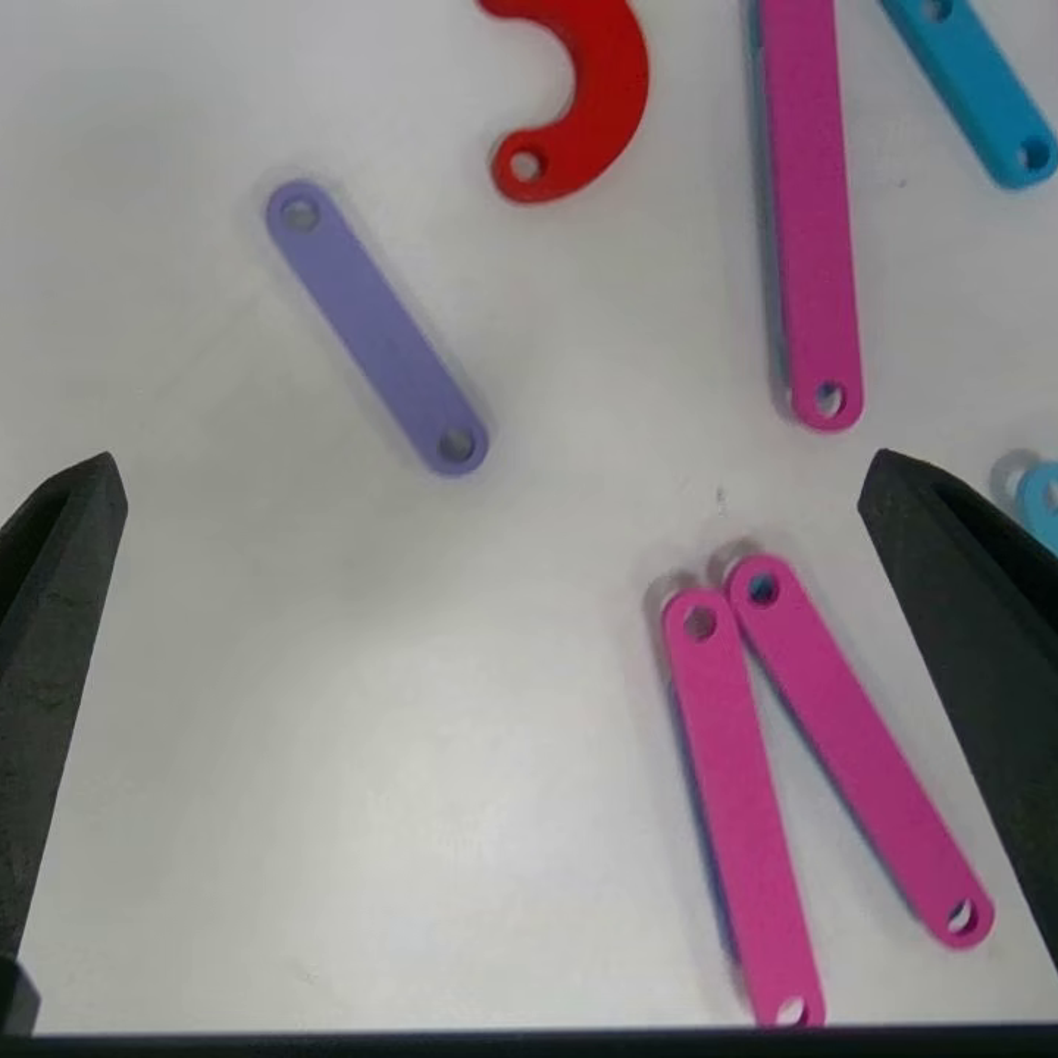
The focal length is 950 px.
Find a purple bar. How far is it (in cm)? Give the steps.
Location: (373, 325)
Edges: (279, 187), (472, 470)
Size in pixels = √((472 − 279)² + (470 − 187)²) = 343 px
Physical size ≈ 8.8 cm
Distance from the camera = focal length × physical size ÷ size in pixels = 950 × 8.8 ÷ 343 = 24.4 cm
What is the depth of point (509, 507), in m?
0.256
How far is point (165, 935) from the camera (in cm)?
24.6
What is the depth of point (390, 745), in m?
0.252
